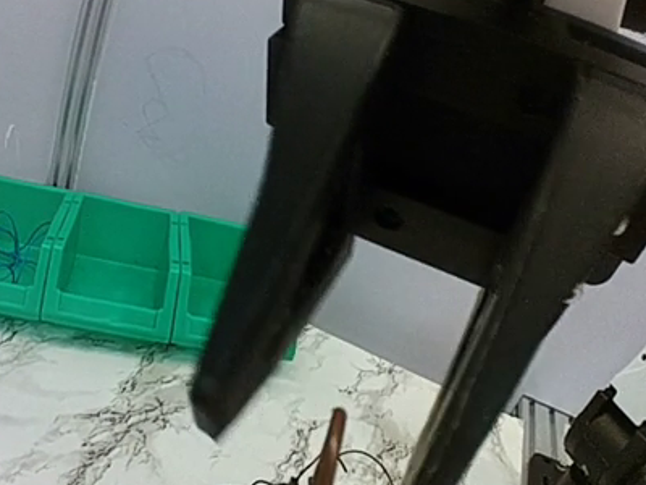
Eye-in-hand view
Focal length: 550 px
### Which is farther away in this picture, point x=606, y=34 or point x=398, y=288?
[a] point x=398, y=288 [b] point x=606, y=34
a

### Which is farther away in this picture, point x=197, y=138 or point x=406, y=228?
[a] point x=197, y=138 [b] point x=406, y=228
a

### Which is farther away in this picture, point x=239, y=435 or point x=204, y=81?
[a] point x=204, y=81 [b] point x=239, y=435
a

### Need depth of point x=312, y=198 from the camera.
[a] 8.1 centimeters [b] 16.4 centimeters [c] 33.2 centimeters
a

### Distance between point x=239, y=435 and point x=398, y=288 please
[a] 28.2 centimeters [b] 16.1 centimeters
a

